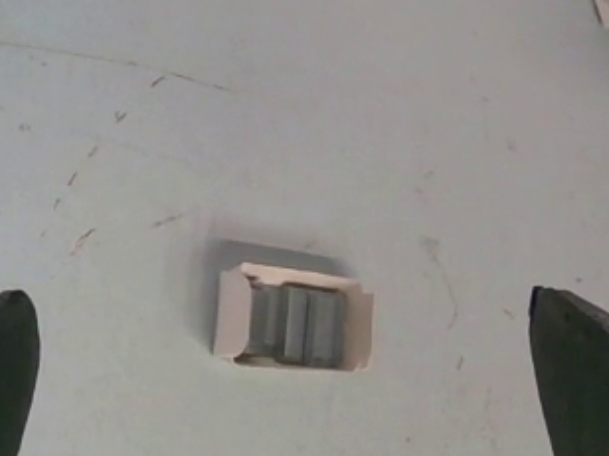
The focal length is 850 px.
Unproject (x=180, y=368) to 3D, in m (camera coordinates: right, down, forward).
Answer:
(-0.042, 0.047, 0.287)

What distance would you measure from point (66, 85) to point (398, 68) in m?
0.145

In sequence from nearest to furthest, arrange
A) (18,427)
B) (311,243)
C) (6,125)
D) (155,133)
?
(18,427)
(6,125)
(155,133)
(311,243)

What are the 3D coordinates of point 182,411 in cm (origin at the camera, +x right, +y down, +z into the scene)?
(-4.1, 6.2, 28.7)

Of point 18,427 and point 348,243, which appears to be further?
point 348,243

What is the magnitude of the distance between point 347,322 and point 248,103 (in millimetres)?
89

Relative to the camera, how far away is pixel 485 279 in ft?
1.241

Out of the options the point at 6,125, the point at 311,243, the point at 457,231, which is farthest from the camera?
the point at 457,231

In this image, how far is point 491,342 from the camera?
37.8 cm

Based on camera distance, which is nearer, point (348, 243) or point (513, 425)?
point (348, 243)

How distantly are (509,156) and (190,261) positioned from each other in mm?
172

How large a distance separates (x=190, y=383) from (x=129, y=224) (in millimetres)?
58

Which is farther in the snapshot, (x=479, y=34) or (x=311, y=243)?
(x=479, y=34)

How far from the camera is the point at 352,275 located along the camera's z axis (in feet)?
1.096

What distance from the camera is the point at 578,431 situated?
127mm

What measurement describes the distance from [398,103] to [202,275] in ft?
0.383

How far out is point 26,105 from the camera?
0.855 feet

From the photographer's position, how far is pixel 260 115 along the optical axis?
312mm

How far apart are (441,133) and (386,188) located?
4.1 cm

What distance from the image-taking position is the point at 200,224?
295 millimetres

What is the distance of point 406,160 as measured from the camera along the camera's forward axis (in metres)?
0.353

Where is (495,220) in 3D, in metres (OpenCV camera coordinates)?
(0.086, -0.004, 0.384)

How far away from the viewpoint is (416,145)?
0.358 meters
